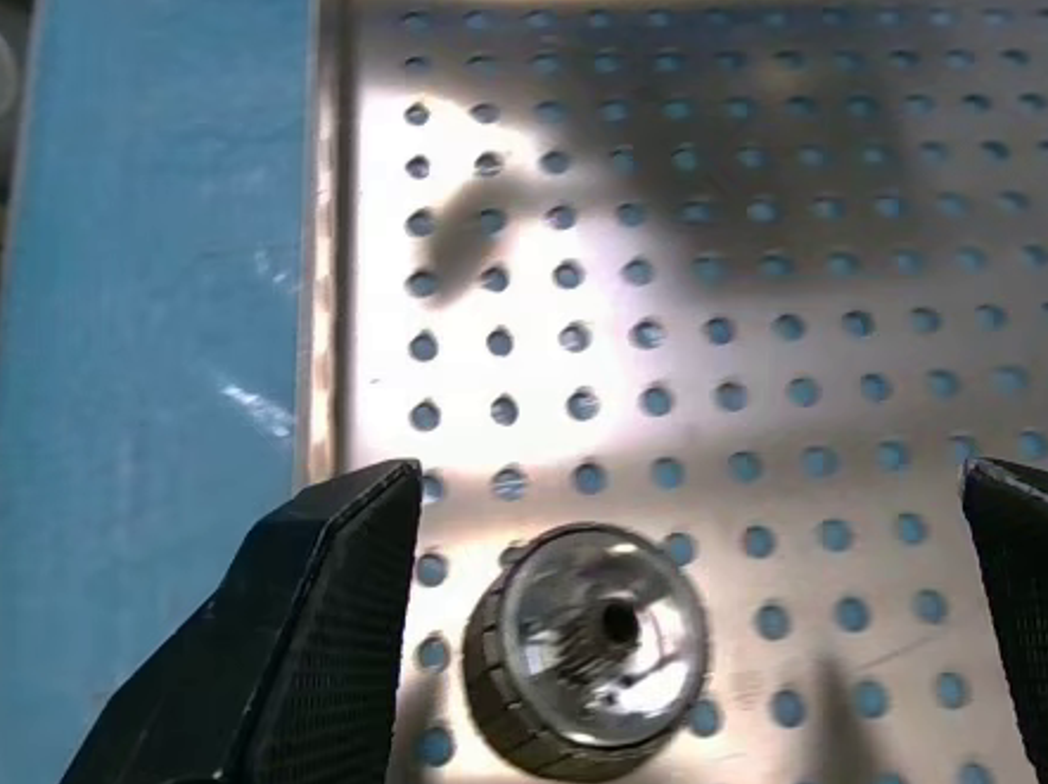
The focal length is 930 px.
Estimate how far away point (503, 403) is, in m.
0.17
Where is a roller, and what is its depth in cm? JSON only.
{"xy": [584, 650], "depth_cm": 13.0}
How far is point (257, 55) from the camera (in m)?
0.20
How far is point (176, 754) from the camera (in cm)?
5.9
